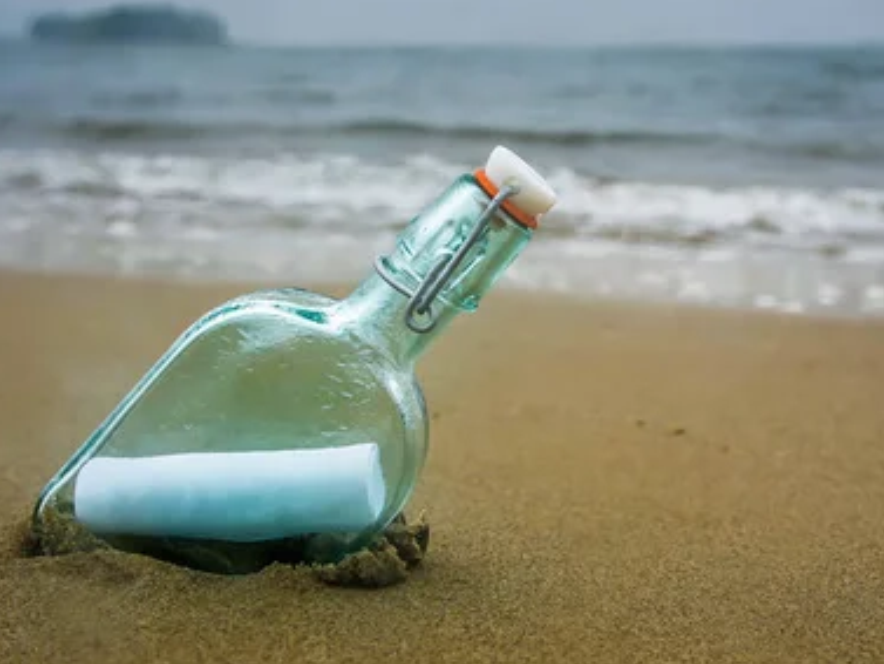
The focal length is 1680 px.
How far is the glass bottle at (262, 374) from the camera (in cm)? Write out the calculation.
Endpoints: (521, 157), (127, 552)
Actual span ~ 16.5 cm
Span in pixels = sqrt((521 - 127)**2 + (552 - 157)**2) = 558 px
Distance from the camera = focal length * actual span / span in pixels = 1680 * 16.5 / 558 = 49.7 cm
